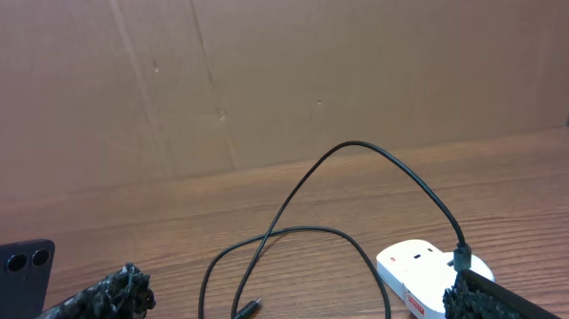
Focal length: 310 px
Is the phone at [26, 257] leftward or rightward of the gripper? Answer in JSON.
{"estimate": "left"}

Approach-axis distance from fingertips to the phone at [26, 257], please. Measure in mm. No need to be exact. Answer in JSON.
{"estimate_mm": 110}

